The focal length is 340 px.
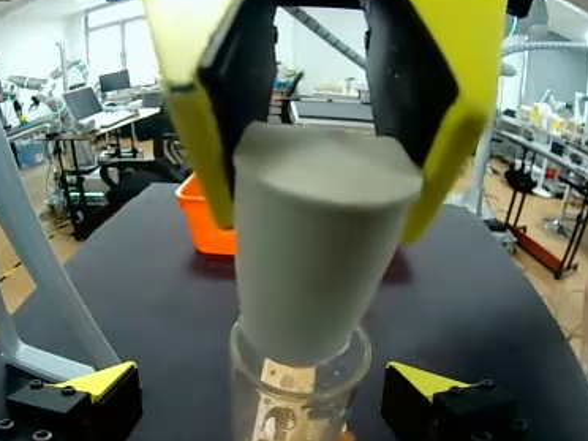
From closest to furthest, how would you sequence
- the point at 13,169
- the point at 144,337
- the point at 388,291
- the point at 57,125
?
the point at 13,169 < the point at 144,337 < the point at 388,291 < the point at 57,125

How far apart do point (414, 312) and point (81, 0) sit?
235.20 inches

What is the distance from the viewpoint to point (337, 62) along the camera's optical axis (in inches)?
185.43

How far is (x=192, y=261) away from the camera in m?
0.43

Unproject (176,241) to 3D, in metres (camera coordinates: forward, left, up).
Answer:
(0.471, 0.172, -0.029)

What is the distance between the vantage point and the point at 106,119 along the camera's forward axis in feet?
5.79

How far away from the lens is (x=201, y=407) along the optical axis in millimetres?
237

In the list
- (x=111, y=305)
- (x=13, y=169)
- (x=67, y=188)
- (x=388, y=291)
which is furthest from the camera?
(x=67, y=188)

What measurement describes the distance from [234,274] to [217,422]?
0.21 metres

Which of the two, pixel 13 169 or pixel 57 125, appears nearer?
pixel 13 169

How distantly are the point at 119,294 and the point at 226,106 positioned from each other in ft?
1.19

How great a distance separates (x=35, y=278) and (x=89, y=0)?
599.8cm

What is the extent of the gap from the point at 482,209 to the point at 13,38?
20.392 ft

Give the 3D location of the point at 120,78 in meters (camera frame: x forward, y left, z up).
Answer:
(4.786, 2.851, 2.489)

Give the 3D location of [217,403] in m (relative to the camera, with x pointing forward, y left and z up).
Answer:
(0.241, 0.061, -0.151)

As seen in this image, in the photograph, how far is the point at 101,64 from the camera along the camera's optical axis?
4794mm

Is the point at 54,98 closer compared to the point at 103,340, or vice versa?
the point at 103,340

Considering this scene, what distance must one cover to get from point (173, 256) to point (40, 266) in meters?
0.27

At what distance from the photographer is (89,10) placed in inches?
170.47

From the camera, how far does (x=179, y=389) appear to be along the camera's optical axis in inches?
9.82

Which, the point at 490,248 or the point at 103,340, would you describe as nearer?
the point at 103,340

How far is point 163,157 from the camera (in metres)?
1.40

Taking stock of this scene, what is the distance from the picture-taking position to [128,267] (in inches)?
15.96
